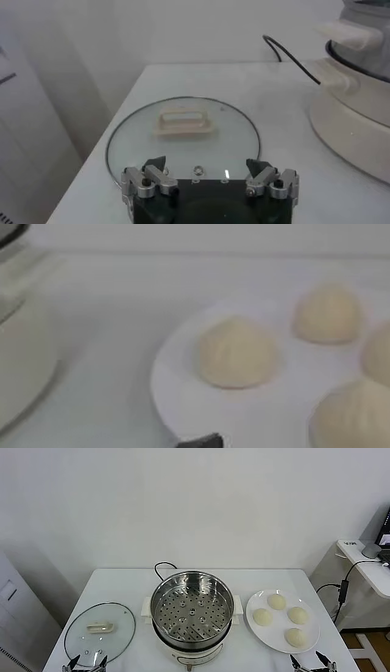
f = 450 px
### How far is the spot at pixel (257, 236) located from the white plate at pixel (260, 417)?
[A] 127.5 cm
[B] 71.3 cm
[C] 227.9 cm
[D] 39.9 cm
D

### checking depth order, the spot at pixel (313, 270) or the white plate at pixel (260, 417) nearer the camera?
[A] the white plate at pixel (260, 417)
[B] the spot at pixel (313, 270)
A

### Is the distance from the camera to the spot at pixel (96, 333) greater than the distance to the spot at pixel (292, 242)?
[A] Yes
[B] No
B

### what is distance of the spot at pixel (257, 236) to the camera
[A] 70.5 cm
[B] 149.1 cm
A

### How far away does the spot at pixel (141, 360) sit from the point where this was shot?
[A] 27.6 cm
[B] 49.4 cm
B

